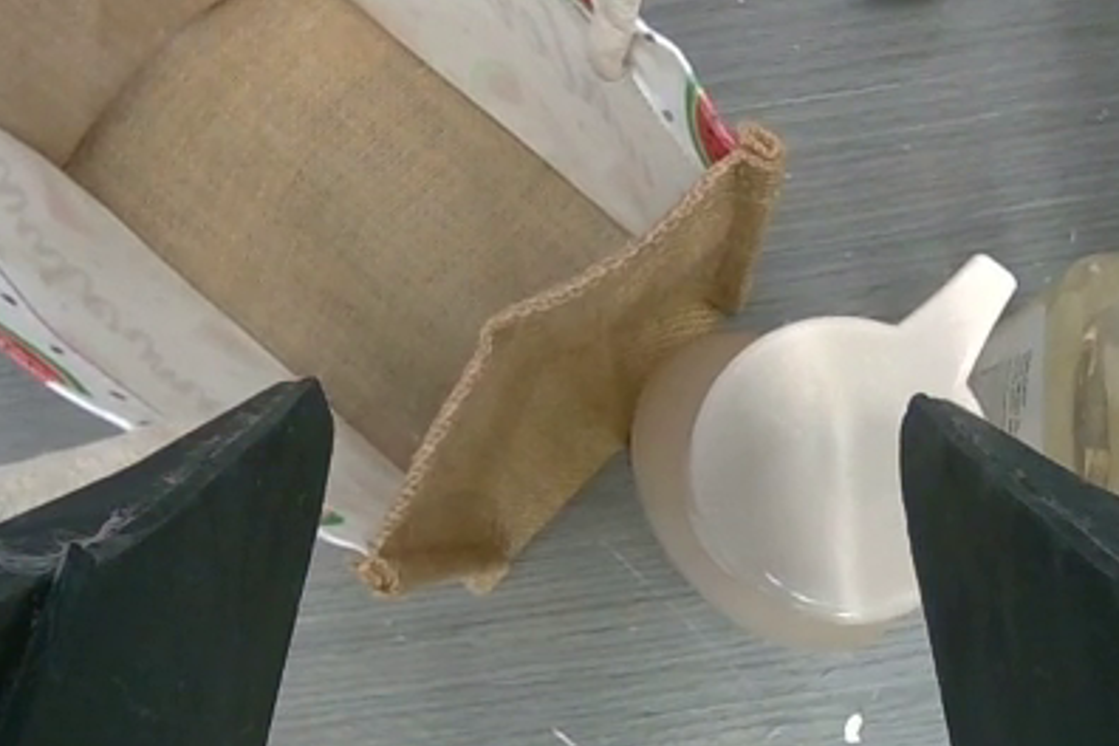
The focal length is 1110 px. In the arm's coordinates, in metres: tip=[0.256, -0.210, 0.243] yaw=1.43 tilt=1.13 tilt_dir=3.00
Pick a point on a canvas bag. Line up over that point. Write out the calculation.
Canvas bag: at (196, 52)
Where the gripper would land: (621, 508)
Error right in the image ≈ -0.157 m
Error up in the image ≈ 0.163 m
Image right, in the arm's axes = (cos(yaw), sin(yaw)) = (cos(1.43), sin(1.43)) = (0.140, 0.990)
Image up, in the arm's axes = (-sin(yaw), cos(yaw)) = (-0.990, 0.140)
Move = error right × image right + error up × image up = -0.157 × (0.140, 0.990) + 0.163 × (-0.990, 0.140) = (-0.183, -0.133) m
Goal = tip + move = (0.256, -0.210) + (-0.183, -0.133) = (0.073, -0.343) m
Length of the move = √((-0.183)² + (-0.133)²) = 0.226 m
Already lined up (within 0.02 m)? 0.226 ≥ 0.02, so no
